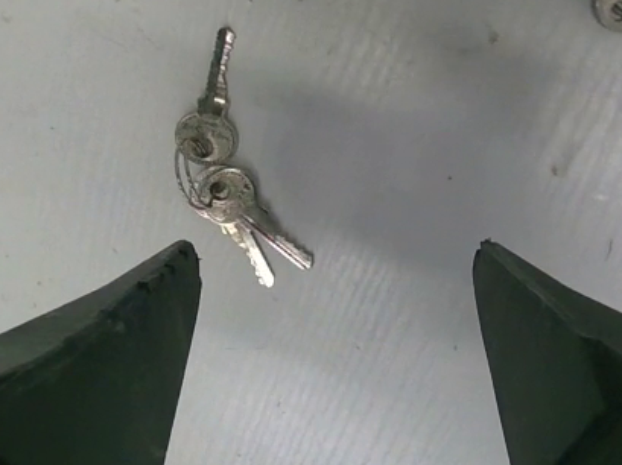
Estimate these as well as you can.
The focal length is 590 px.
Query: What's the distance between the point at (254, 246) and the point at (130, 459) (centimetres)? Roughly is fine. Write numbers in words.
Result: ten centimetres
Query: What's the distance between the point at (394, 186) and the point at (269, 417) (centimetres)? Roughly is fine. Write numbers in words.
Result: ten centimetres
Query: What's the distance between the point at (572, 400) and the point at (22, 412) (centimetres)? Roughly is fine. Write numbers in words.
Result: seven centimetres
